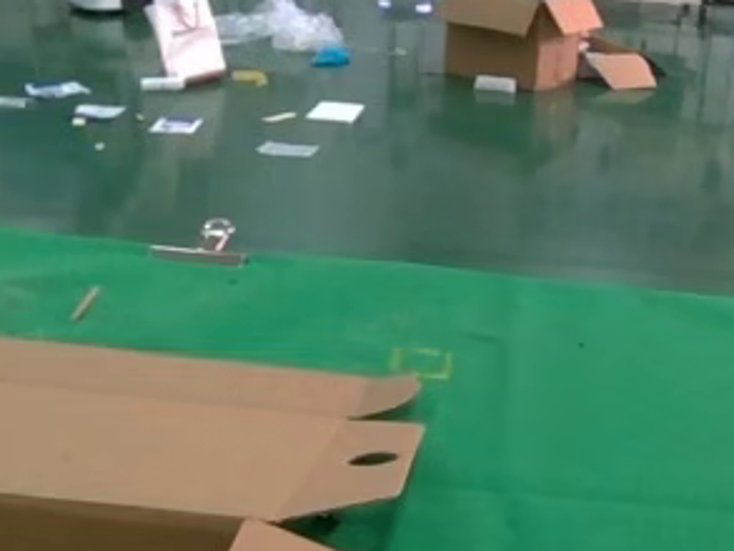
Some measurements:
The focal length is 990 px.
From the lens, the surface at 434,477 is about 0.520 m away.
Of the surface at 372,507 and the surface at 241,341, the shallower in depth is the surface at 372,507.
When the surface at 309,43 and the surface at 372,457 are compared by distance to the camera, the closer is the surface at 372,457.
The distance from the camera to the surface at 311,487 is 0.456 m.
